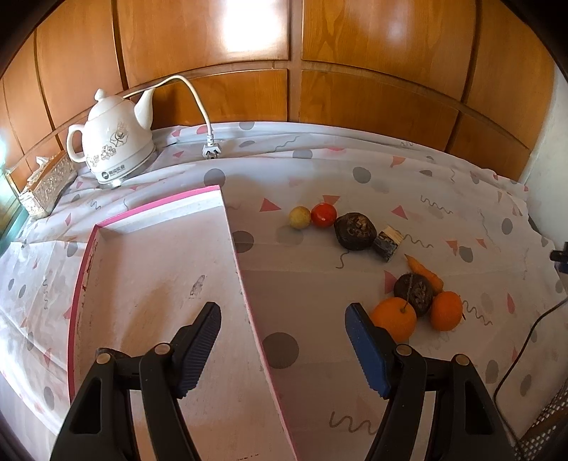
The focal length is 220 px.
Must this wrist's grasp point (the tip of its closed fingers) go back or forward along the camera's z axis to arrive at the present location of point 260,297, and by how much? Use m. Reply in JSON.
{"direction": "forward", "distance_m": 0.060}

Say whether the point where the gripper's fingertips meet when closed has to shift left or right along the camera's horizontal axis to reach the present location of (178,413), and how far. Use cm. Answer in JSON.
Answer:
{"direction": "left", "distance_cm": 3.0}

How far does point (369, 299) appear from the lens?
0.192 metres

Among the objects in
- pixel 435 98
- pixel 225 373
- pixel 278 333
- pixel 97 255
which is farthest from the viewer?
pixel 435 98

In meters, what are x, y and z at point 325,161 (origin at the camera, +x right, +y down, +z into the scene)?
(0.064, -0.129, 0.308)

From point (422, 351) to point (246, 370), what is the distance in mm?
158

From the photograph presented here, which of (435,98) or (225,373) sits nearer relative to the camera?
(225,373)

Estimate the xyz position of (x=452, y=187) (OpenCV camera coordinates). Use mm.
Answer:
(314, -110, 302)

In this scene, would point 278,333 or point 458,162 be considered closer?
point 278,333

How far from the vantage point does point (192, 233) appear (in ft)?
0.759

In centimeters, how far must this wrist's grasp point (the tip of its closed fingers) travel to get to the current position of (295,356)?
6.0

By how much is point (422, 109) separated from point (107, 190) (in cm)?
66.0

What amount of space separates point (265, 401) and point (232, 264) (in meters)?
0.128

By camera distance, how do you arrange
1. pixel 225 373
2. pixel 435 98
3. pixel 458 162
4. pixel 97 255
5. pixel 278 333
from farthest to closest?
1. pixel 458 162
2. pixel 435 98
3. pixel 97 255
4. pixel 278 333
5. pixel 225 373

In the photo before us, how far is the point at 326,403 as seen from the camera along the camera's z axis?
133 millimetres

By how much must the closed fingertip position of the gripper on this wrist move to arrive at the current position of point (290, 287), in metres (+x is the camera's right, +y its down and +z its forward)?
(0.008, 0.002, 0.068)

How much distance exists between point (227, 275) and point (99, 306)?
155 mm

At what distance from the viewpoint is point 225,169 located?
285 millimetres

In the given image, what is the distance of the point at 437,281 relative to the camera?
0.606ft

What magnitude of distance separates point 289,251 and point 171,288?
0.407ft

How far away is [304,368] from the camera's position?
151 millimetres

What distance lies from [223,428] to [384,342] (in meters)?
0.133

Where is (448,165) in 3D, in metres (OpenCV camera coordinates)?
(0.391, -0.192, 0.379)

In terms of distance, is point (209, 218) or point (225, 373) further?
point (209, 218)

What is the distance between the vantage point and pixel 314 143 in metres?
0.357

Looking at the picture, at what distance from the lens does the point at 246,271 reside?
207 mm

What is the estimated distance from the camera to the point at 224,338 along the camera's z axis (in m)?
0.163
